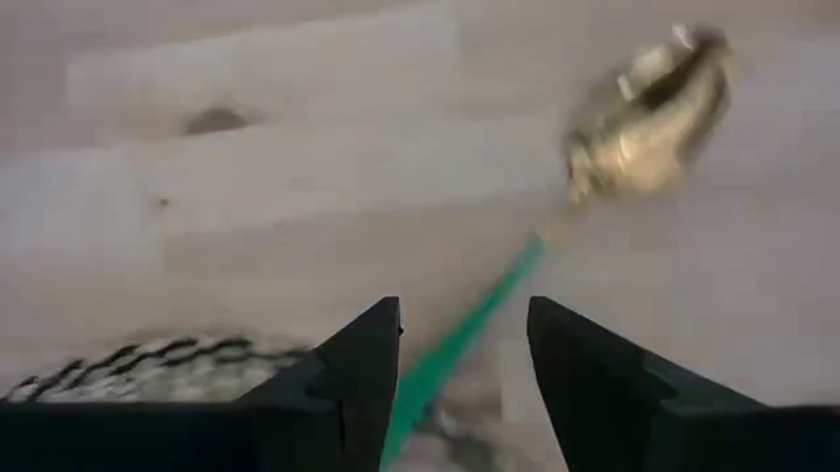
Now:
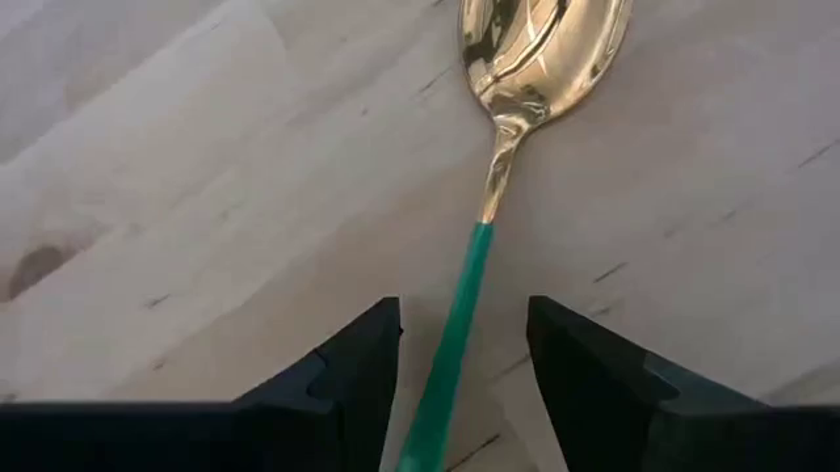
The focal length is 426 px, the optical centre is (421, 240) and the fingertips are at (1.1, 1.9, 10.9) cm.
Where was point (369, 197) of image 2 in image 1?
[474, 186]
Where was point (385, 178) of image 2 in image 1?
[490, 179]
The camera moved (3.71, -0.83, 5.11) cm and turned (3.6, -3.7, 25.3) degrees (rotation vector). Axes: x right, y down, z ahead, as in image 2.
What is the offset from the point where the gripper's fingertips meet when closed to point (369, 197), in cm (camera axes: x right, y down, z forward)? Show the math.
Same point in image 1: (474, 186)
Lens distortion: small
Corrected for the turn = (474, 186) rotated by (-3.6, 3.7, -25.3) degrees = (478, 188)
Disparity in x = 478 - 369 = 109 px
Pixels from centre = 478 - 421 = 57 px
Depth = (focal length · move right - pixels from centre · move ahead) / disparity = (426 · 3.71 - 57 · 5.11) / 109 = (1580.46 - 291.27) / 109 = 1289.19 / 109 = 11.8 cm
Right of the camera = (x - centre x) · depth / focal length = (369 - 421) · 11.8 / 426 = -1.4 cm
Down from the camera = (y - centre y) · depth / focal length = (197 - 240) · 11.8 / 426 = -1.2 cm
Offset = (right, down, depth) - fingertips = (-1.4, -1.2, 11.8) - (1.1, 1.9, 10.9) = (-2.5, -3.1, 0.9) cm
If I closed now, would that point be between the fingertips? no
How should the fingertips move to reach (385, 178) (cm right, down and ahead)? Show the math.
Same point in image 1: (490, 179)
Lens distortion: small
Corrected for the turn = (490, 179) rotated by (-3.6, 3.7, -25.3) degrees = (490, 175)
Disparity in x = 490 - 385 = 105 px
Pixels from centre = 490 - 421 = 69 px
Depth = (focal length · move right - pixels from centre · move ahead) / disparity = (426 · 3.71 - 69 · 5.11) / 105 = (1580.46 - 352.59) / 105 = 1227.87 / 105 = 11.7 cm
Right of the camera = (x - centre x) · depth / focal length = (385 - 421) · 11.7 / 426 = -1.0 cm
Down from the camera = (y - centre y) · depth / focal length = (178 - 240) · 11.7 / 426 = -1.7 cm
Offset = (right, down, depth) - fingertips = (-1.0, -1.7, 11.7) - (1.1, 1.9, 10.9) = (-2.1, -3.6, 0.8) cm
If I closed now, would that point be between the fingertips? no
